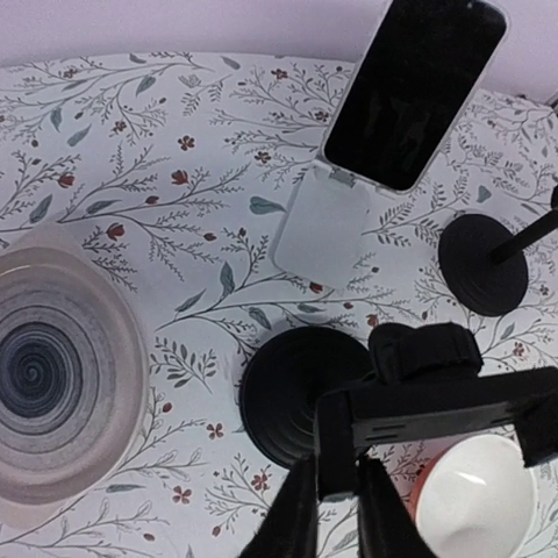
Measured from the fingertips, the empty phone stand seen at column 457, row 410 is 3.5 centimetres away.
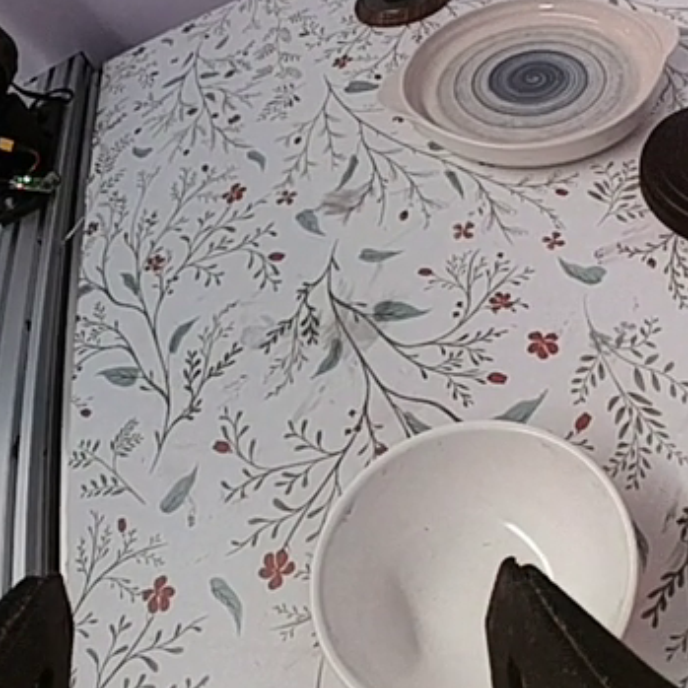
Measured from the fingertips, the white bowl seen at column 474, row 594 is 18.8 centimetres away.
